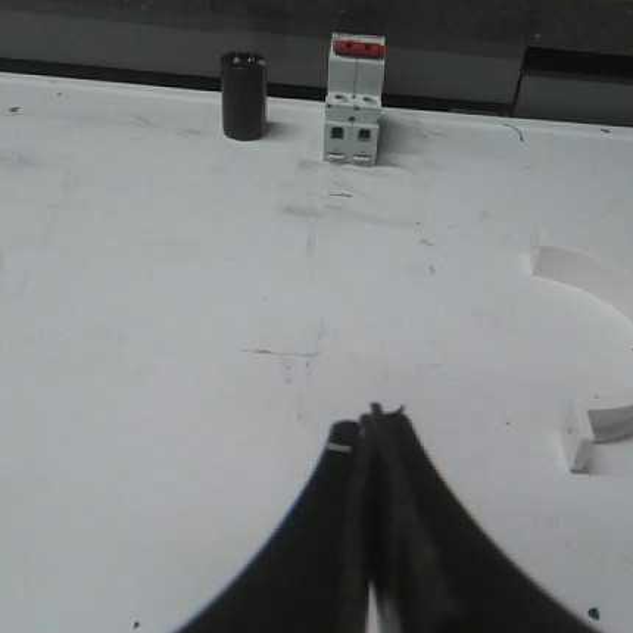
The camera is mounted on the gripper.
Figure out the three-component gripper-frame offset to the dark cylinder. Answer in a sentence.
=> In gripper coordinates, the offset from the fingertips to the dark cylinder is 3.2 inches left, 1.3 inches up and 15.2 inches forward.
